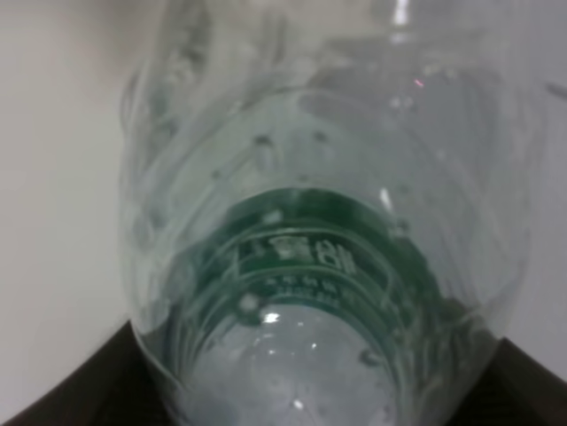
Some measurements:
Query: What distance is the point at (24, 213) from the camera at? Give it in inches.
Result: Estimated at 8.3 inches.
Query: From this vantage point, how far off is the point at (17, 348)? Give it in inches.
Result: It's roughly 9.4 inches from the lens.
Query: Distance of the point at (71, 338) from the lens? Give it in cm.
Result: Its depth is about 27.0 centimetres.
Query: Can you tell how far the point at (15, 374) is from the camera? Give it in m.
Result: I'd estimate 0.244 metres.
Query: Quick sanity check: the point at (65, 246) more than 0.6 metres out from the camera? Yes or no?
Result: No.
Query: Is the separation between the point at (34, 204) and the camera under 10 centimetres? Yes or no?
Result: No.
